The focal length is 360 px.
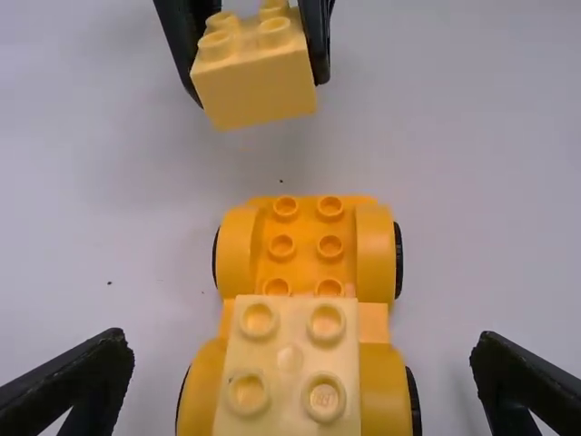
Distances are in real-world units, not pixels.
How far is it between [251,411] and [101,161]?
0.165 meters

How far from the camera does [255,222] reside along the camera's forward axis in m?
0.116

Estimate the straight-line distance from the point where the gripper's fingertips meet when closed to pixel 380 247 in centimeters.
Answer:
3.8

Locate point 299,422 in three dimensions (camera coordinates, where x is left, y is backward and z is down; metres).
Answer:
(0.000, -0.074, 0.042)

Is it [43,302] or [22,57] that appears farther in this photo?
[22,57]

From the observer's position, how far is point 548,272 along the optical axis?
0.130 m

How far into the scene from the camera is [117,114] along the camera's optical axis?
0.691ft

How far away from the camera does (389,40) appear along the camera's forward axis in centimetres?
23.0

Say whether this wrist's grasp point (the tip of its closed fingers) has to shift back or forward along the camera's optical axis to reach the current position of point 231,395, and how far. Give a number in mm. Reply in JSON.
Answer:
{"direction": "back", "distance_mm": 18}

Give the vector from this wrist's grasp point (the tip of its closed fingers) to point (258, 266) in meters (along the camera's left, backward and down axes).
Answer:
(0.014, -0.021, -0.020)

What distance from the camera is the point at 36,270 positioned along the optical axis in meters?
0.151

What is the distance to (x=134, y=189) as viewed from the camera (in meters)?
0.173

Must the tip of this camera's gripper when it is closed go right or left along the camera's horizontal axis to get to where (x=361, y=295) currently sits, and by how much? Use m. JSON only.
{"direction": "right", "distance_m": 0.019}

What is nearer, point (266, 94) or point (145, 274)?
point (266, 94)

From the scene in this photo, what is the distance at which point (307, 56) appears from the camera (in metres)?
0.093

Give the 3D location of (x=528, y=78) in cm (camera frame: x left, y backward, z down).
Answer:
(-12.8, -19.5, -7.9)

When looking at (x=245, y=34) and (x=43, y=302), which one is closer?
(x=245, y=34)

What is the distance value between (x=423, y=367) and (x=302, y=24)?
0.111 meters

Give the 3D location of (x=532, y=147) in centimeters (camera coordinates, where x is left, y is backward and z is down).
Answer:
(-11.0, -16.6, -3.5)

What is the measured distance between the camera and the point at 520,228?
14.1 cm

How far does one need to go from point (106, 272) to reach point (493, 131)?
0.625ft

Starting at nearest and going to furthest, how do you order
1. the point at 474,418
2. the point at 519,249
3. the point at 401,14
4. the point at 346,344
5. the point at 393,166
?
1. the point at 346,344
2. the point at 474,418
3. the point at 519,249
4. the point at 393,166
5. the point at 401,14

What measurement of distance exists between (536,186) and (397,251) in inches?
3.45

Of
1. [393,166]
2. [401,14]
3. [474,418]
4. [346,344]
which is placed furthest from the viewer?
[401,14]

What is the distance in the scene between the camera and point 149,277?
0.472 feet

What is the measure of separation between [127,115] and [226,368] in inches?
7.14

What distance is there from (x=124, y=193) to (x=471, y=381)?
0.544ft
